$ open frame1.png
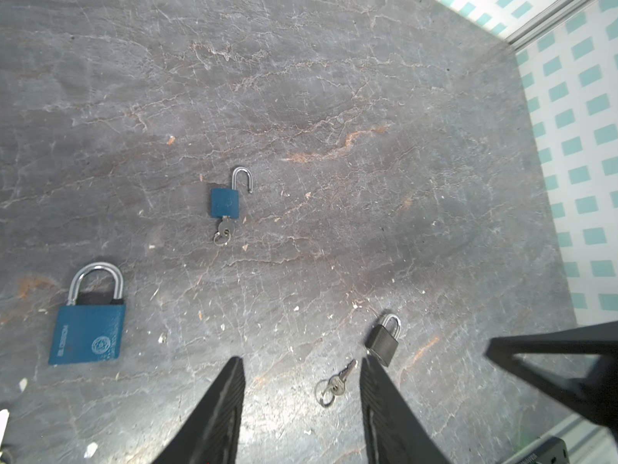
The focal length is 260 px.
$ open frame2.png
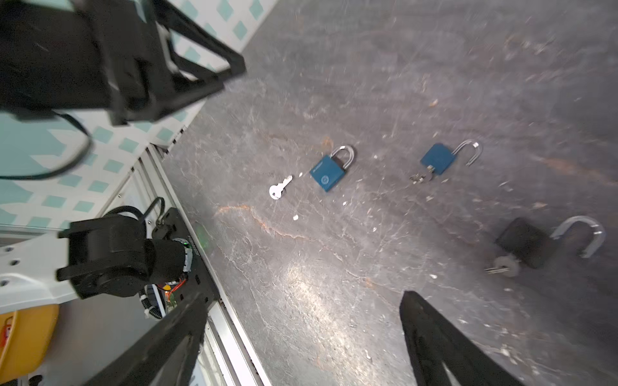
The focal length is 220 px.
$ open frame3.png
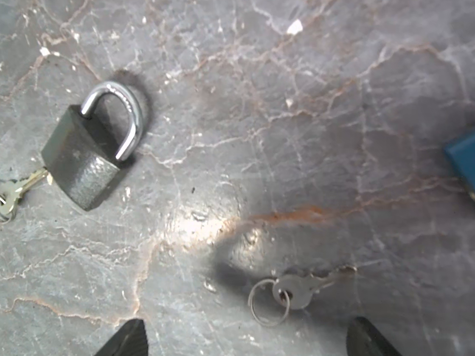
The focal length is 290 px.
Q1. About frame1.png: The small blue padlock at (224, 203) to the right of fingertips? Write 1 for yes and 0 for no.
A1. 0

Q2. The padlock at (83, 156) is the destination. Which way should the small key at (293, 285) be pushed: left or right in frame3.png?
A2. left

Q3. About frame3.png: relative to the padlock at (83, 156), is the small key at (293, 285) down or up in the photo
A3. down

